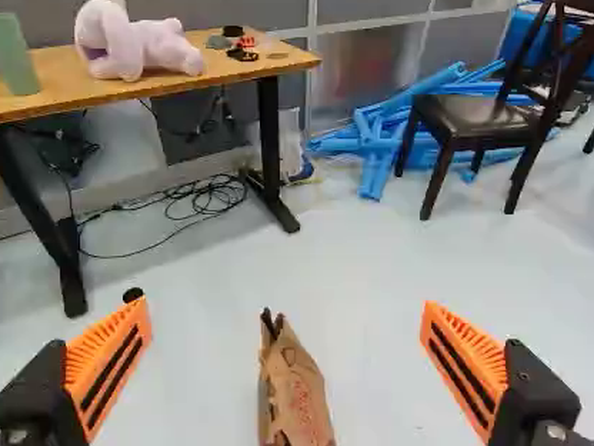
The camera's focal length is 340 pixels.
The camera sees pixel (197, 243) at a depth of 1.46 m.
The range from the camera to pixel (520, 270) is 1.36 m.
Of pixel (334, 332) and pixel (430, 13), the one farther from the camera is pixel (430, 13).
Looking through the camera, pixel (459, 243) is about 1.49 m away.
